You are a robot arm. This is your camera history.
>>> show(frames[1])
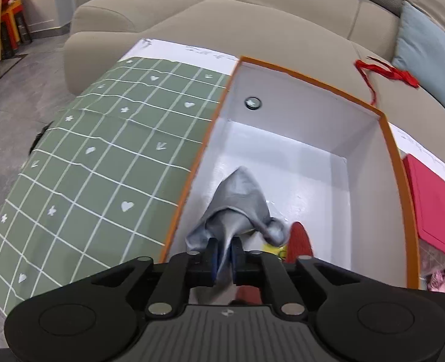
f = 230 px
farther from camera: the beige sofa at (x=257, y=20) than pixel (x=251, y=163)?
yes
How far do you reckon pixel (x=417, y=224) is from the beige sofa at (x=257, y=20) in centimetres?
79.6 cm
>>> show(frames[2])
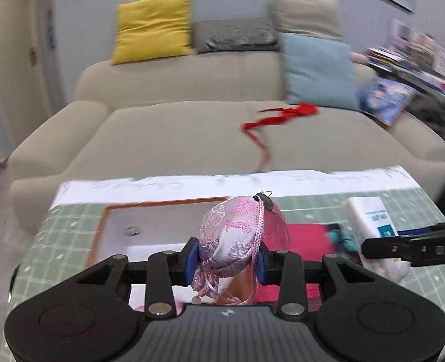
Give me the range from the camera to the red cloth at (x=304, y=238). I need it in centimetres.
29.5 cm
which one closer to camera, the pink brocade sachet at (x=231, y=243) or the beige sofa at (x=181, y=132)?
the pink brocade sachet
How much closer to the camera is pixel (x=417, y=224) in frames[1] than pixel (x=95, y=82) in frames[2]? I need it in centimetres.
90.8 cm
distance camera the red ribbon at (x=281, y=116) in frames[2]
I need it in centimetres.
83.7 cm
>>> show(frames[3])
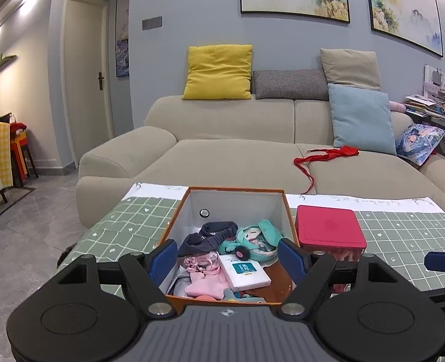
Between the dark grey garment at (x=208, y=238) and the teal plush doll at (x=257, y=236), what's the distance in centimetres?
10.7 cm
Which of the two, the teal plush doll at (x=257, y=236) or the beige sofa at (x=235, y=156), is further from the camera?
the beige sofa
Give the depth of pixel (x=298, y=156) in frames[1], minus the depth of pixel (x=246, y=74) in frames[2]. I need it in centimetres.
-79.8 cm
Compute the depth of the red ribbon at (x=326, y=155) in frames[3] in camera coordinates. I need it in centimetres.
94.7 cm
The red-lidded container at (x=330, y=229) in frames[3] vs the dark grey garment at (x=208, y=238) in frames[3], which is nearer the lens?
the red-lidded container
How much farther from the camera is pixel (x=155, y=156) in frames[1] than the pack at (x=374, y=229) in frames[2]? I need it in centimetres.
13.2 cm
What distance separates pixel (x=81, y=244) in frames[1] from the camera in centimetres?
21.7 cm
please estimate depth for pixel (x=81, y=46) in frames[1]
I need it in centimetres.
53.2 cm
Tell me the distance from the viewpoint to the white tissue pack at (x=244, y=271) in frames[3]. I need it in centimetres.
37.8 cm
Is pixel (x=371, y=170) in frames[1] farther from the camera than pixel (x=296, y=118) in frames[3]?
no
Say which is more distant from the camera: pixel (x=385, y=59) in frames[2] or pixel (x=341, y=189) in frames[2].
pixel (x=385, y=59) in frames[2]
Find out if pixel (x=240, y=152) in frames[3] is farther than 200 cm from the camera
no
